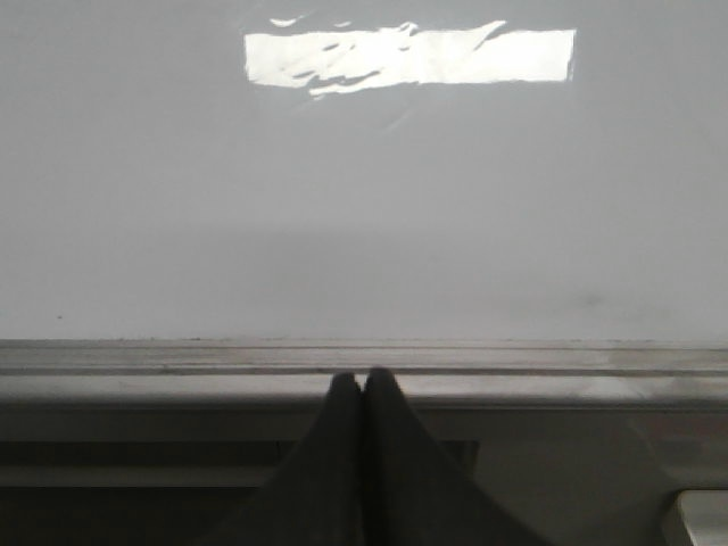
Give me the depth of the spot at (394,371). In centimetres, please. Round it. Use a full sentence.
From the viewpoint of this photo, the spot at (394,371) is 18 cm away.
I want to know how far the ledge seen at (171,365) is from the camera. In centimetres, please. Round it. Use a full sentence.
The ledge seen at (171,365) has a depth from the camera of 17 cm.
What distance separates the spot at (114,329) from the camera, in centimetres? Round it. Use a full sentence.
The image puts the spot at (114,329) at a depth of 18 cm.
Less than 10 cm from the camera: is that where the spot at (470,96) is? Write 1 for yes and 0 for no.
0
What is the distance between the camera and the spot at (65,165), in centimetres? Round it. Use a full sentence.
The spot at (65,165) lies at roughly 19 cm from the camera.
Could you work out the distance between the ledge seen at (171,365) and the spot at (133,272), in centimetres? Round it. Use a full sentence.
Measured in 3D, the distance from the ledge seen at (171,365) to the spot at (133,272) is 4 cm.
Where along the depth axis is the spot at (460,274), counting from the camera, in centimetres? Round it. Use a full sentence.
Judging by eye, the spot at (460,274) is 19 cm from the camera.
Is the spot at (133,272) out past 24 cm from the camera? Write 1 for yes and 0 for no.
0
